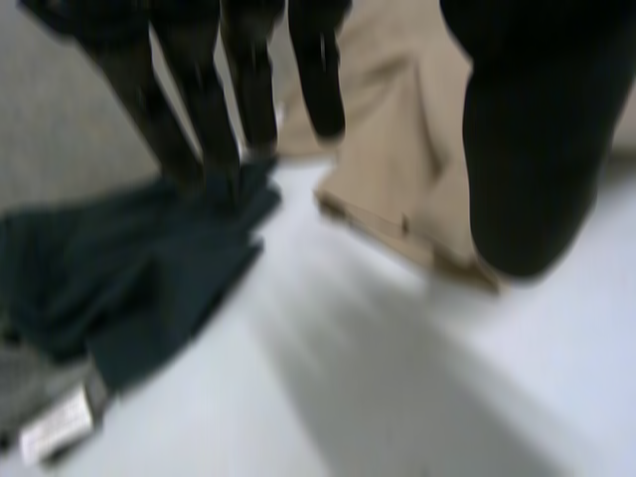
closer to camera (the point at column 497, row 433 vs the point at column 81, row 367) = The point at column 497, row 433.
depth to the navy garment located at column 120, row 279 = 0.337 m.
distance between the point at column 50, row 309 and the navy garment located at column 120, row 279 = 0.077 m.
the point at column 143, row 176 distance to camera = 0.629 m.
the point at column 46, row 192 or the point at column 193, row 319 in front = The point at column 193, row 319.
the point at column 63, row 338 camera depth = 0.331 m.
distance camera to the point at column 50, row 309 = 0.349 m.
